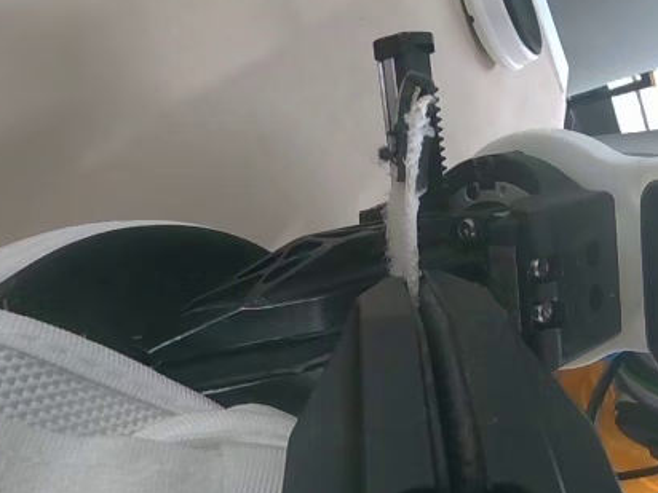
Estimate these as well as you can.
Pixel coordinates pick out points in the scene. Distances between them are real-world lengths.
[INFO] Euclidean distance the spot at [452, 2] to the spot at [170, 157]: 263 mm
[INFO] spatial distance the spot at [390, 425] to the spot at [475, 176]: 105 mm
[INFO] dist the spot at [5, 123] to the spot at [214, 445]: 80 mm
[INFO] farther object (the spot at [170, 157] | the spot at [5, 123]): the spot at [170, 157]
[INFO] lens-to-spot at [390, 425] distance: 60 mm
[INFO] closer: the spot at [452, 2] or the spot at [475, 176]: the spot at [475, 176]
